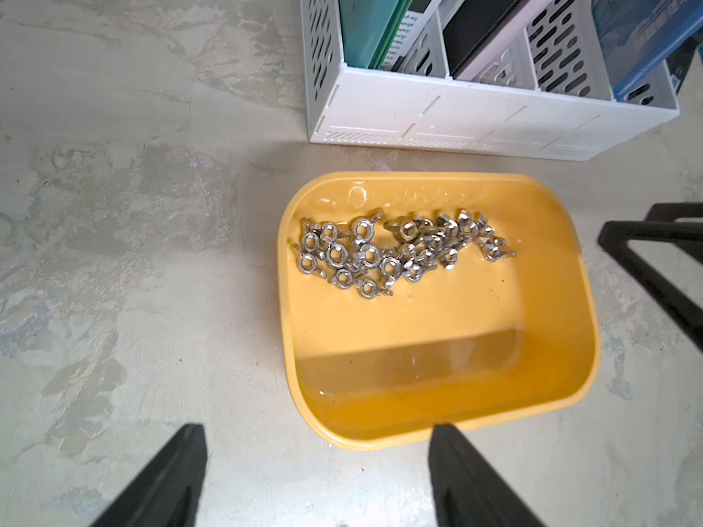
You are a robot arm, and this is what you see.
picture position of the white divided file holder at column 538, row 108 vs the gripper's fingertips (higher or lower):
higher
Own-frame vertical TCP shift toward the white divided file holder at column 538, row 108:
up
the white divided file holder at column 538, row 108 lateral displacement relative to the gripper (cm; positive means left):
-17.3
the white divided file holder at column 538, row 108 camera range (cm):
27.2
